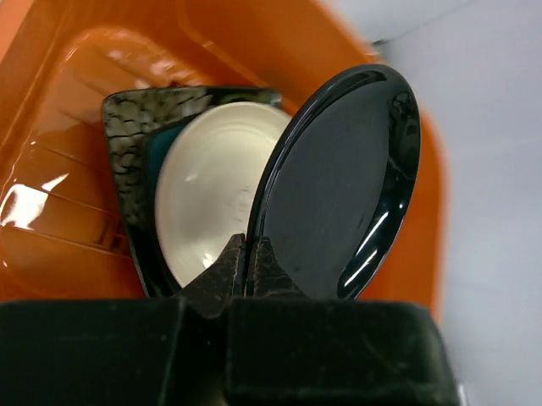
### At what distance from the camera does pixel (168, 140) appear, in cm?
25.1

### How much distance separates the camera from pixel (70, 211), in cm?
24.6

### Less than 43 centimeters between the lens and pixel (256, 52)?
Yes

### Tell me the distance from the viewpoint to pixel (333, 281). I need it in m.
0.214

